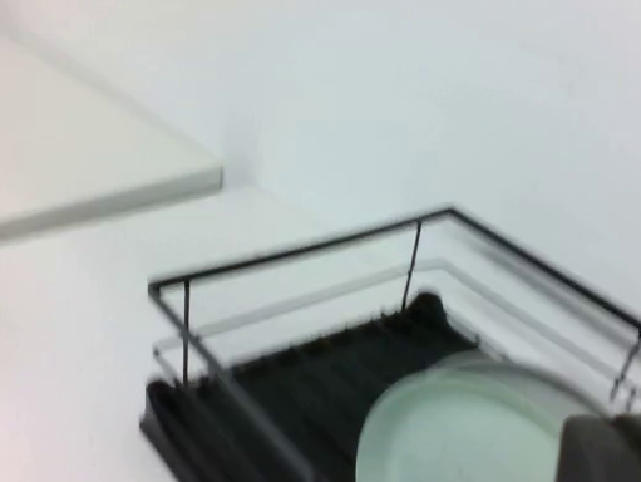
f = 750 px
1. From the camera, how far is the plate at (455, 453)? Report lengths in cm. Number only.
37.4
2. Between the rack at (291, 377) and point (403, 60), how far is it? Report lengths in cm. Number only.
27.2
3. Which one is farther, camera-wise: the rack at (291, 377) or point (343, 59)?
point (343, 59)
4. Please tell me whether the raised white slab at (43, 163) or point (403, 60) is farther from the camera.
raised white slab at (43, 163)
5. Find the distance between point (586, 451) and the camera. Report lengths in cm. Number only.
10.3
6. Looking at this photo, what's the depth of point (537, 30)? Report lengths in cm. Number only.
52.4
